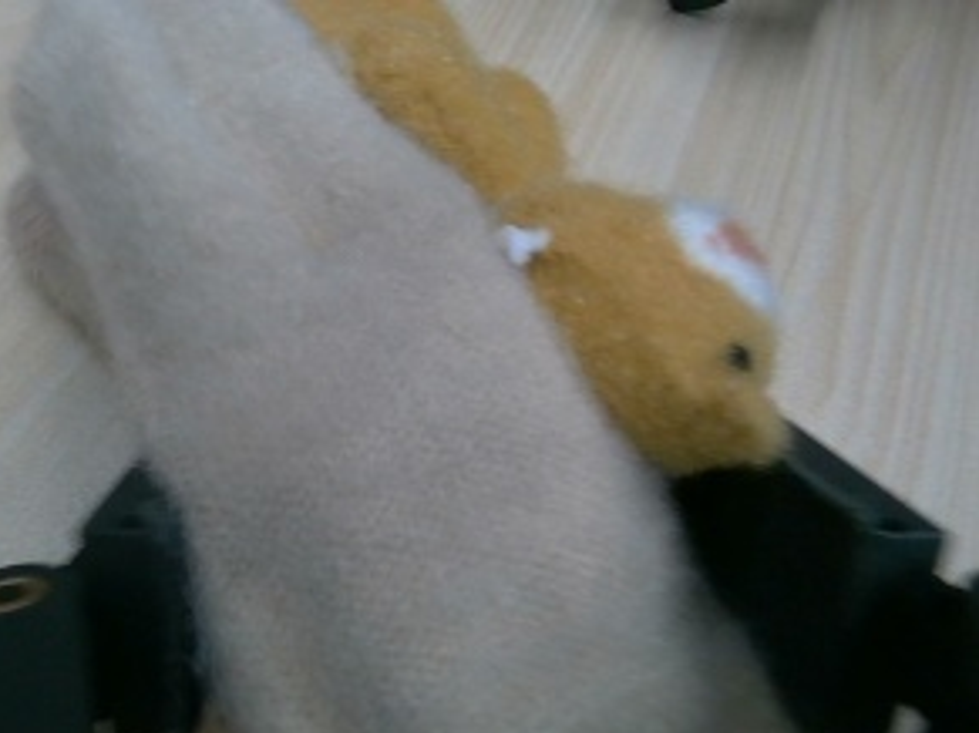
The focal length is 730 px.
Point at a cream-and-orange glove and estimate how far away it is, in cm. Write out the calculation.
Position in the image: (402, 438)
Edges: (199, 597), (556, 340)
Span in pixels = sqrt((556 - 199)**2 + (597 - 340)**2) = 440 px
True span ~ 4.6 cm
Distance = focal length * true span / span in pixels = 730 * 4.6 / 440 = 7.6 cm
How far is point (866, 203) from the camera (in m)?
0.158
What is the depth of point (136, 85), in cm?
9.1
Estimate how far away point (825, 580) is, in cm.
7.2
